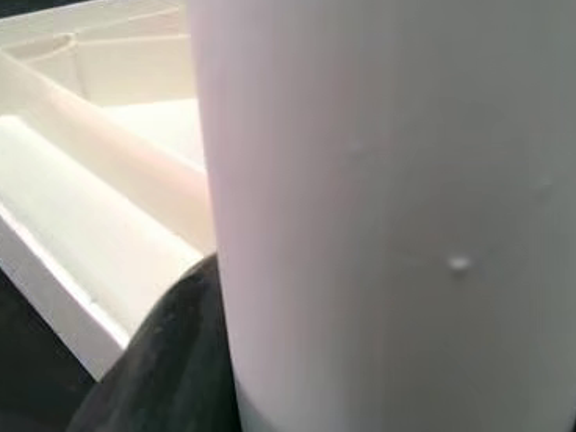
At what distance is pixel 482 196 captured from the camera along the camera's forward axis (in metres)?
0.050

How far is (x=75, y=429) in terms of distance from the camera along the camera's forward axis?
0.063 meters

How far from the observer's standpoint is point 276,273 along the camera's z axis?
0.055 meters

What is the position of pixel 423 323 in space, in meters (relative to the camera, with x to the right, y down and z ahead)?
(0.011, 0.009, 0.052)

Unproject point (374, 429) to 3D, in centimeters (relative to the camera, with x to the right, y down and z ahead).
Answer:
(0.8, 1.9, 5.6)

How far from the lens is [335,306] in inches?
2.09

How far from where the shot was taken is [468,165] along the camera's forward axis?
0.050m

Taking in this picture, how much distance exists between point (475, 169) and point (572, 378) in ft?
0.076

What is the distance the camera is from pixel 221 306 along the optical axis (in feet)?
0.234

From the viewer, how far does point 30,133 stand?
26.7 cm

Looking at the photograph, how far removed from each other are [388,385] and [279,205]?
0.059 feet

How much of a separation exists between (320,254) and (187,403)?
19 millimetres

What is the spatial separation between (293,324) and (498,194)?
2.1 cm

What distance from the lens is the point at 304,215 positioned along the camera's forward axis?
5.3 centimetres

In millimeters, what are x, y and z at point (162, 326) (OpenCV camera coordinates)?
(-14, 12, 71)

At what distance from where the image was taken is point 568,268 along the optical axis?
0.172ft

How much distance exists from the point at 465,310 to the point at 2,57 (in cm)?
27.8
